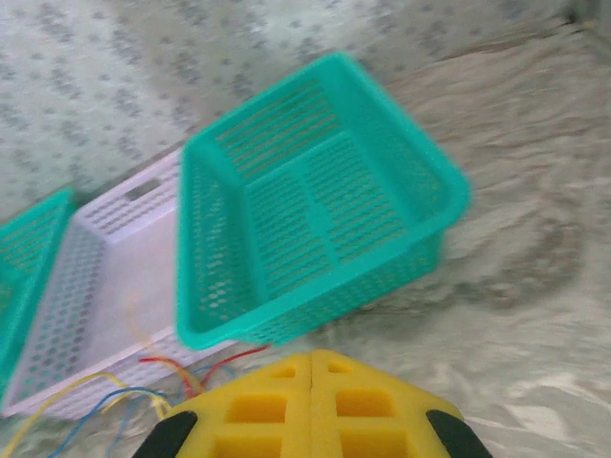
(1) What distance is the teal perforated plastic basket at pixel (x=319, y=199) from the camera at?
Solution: 19.1 inches
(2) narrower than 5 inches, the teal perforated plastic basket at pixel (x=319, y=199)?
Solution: No
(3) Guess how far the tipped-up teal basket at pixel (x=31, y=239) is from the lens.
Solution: 26.6 inches
